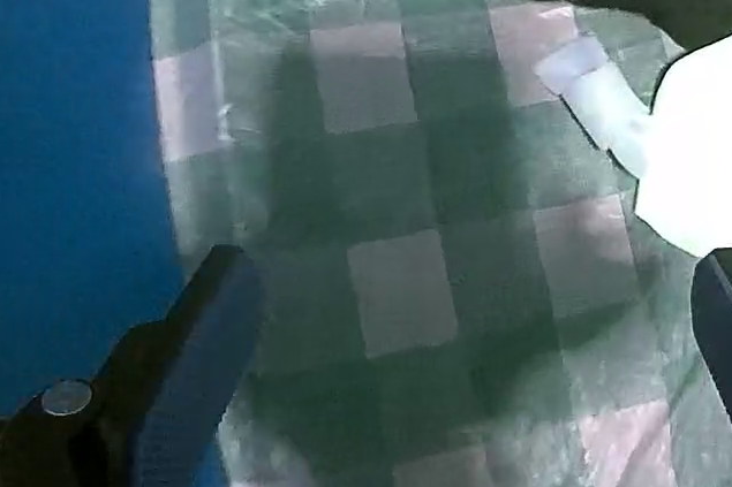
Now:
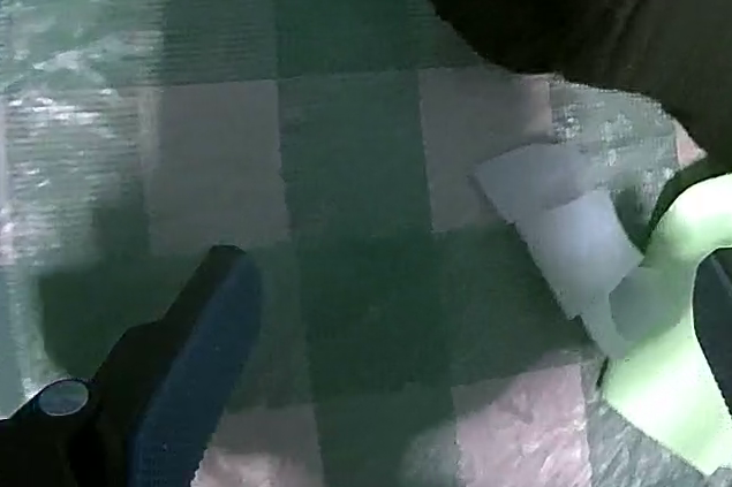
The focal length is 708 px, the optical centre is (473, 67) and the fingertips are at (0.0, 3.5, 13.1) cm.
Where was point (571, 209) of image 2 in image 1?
[595, 78]
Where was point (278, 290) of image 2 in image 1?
[409, 153]
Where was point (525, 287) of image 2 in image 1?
[573, 139]
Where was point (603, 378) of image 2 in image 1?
[636, 202]
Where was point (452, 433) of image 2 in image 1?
[535, 245]
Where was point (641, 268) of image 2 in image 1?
[649, 116]
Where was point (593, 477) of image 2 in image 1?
[639, 278]
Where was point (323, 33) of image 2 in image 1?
out of view
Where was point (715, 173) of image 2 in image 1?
[687, 53]
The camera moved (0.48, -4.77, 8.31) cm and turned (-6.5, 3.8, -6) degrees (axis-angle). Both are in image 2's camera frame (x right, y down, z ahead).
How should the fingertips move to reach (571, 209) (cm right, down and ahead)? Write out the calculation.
Match in image 1: (595, 78)
Lens distortion: small
With the camera's turn undone = (595, 78) rotated by (6.5, -3.8, 6) degrees = (550, 8)
Parallax in y = 8 - 209 = -201 px
Pixels from centre = 8 - 67 = -59 px
Depth = (focal length * move down - pixels from centre * move ahead) / parallax = (708 * (-4.77) - (-59) * 8.31) / (-201) = (-3377.16 - (-490.29)) / (-201) = -2886.87 / (-201) = 14.4 cm
Right of the camera = (x - centre x) * depth / focal length = (571 - 473) * 14.4 / 708 = 2.0 cm
Down from the camera = (y - centre y) * depth / focal length = (209 - 67) * 14.4 / 708 = 2.9 cm
Offset = (right, down, depth) - fingertips = (2.0, 2.9, 14.4) - (0.0, 3.5, 13.1) = (2.0, -0.6, 1.3) cm
Between the fingers? maybe
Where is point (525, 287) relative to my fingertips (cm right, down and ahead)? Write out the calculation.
Match in image 1: (573, 139)
Lens distortion: small
With the camera's turn undone = (573, 139) rotated by (6.5, -3.8, 6) degrees = (521, 66)
Parallax in y = 66 - 287 = -221 px
Pixels from centre = 66 - 67 = -1 px
Depth = (focal length * move down - pixels from centre * move ahead) / parallax = (708 * (-4.77) - (-1) * 8.31) / (-221) = (-3377.16 - (-8.31)) / (-221) = -3368.85 / (-221) = 15.2 cm
Right of the camera ~ 1.2 cm
Down from the camera ~ 4.9 cm
Offset = (right, down, depth) - fingertips = (1.2, 4.9, 15.2) - (0.0, 3.5, 13.1) = (1.2, 1.4, 2.1) cm
Between the fingers? no
